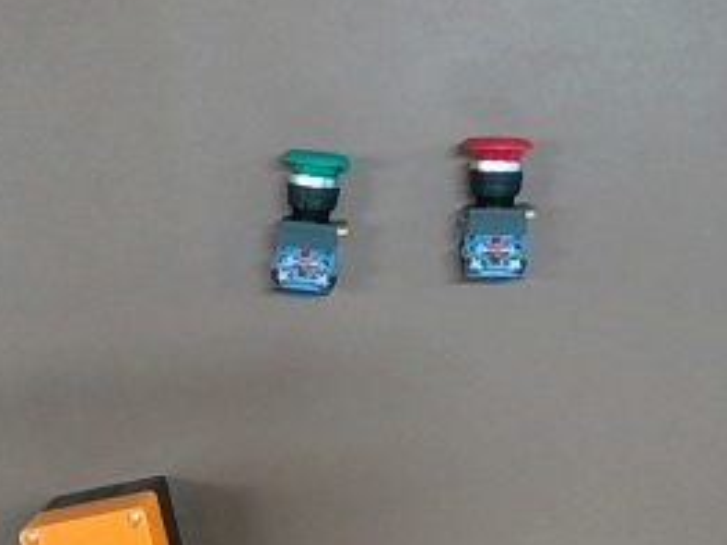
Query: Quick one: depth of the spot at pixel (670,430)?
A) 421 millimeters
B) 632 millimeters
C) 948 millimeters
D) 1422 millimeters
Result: B
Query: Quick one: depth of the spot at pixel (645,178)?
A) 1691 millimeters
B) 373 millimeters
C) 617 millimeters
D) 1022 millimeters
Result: C
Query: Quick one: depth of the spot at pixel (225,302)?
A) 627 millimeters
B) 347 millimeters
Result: A
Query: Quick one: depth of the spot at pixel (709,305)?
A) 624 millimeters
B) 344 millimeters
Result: A
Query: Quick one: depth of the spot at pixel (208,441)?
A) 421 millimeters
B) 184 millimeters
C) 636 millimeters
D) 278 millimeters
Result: C
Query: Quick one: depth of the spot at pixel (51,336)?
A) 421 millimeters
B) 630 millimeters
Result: B
